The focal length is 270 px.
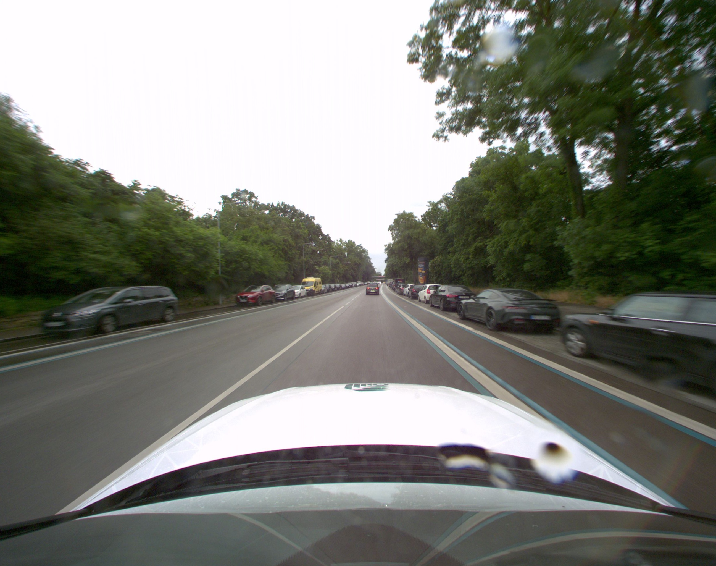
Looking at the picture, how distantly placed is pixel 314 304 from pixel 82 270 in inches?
501

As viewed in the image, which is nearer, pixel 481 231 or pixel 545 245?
pixel 545 245

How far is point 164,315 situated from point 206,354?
806 cm

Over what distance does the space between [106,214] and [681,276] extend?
2946 cm

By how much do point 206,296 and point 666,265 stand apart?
28424mm

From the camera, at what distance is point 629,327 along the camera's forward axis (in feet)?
14.6

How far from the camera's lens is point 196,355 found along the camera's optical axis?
19.9 ft

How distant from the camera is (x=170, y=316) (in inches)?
486

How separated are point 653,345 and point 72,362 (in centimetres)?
1078

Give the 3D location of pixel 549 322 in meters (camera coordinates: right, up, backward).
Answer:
(5.39, -1.17, -7.72)

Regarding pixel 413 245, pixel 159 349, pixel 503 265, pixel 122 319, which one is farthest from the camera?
pixel 413 245

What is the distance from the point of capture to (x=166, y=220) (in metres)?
17.9

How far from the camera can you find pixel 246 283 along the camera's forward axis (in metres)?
29.9

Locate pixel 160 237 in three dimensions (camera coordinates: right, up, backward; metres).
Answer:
(-11.19, 2.41, -14.77)

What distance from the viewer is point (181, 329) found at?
32.1 feet

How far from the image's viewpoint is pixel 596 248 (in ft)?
38.9

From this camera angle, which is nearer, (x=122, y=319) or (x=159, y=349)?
(x=159, y=349)

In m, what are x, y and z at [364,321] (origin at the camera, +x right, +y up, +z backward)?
(0.06, -1.57, -10.57)

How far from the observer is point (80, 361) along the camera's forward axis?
582 centimetres

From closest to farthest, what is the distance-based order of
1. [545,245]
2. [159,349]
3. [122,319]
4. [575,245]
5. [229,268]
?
[159,349] → [122,319] → [575,245] → [545,245] → [229,268]

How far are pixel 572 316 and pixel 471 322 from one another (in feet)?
16.1

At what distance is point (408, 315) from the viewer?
12.8 meters
